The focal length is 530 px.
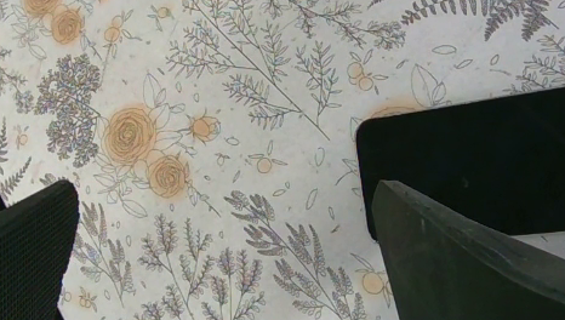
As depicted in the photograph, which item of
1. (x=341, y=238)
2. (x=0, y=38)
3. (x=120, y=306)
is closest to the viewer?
(x=341, y=238)

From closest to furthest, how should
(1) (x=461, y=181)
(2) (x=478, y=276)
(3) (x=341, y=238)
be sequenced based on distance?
1. (2) (x=478, y=276)
2. (1) (x=461, y=181)
3. (3) (x=341, y=238)

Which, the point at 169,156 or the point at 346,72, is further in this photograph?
the point at 169,156

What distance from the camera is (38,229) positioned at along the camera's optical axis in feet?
0.378

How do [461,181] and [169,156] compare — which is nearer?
[461,181]

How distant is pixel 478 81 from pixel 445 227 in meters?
0.203

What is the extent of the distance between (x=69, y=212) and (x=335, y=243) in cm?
18.4

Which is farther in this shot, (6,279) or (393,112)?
(393,112)

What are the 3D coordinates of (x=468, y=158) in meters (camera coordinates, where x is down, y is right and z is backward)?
(-0.001, 0.094, -0.279)

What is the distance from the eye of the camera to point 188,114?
335 mm

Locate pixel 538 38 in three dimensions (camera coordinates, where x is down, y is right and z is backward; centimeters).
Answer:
(-6.5, 13.4, -28.6)

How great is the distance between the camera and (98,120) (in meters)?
0.354

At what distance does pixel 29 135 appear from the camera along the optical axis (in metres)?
0.368

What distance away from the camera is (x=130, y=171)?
13.41 inches

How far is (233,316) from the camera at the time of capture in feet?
1.008

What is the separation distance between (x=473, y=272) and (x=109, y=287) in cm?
28.4

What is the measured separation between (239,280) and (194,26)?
0.167 m

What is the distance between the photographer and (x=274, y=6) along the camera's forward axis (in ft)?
1.085

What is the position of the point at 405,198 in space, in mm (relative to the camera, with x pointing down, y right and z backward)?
(9, 29, -132)

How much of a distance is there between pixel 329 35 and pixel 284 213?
0.110 meters

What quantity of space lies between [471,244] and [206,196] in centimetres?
23.8

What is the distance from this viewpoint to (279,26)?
1.075ft

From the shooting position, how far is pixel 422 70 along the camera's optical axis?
0.300 meters
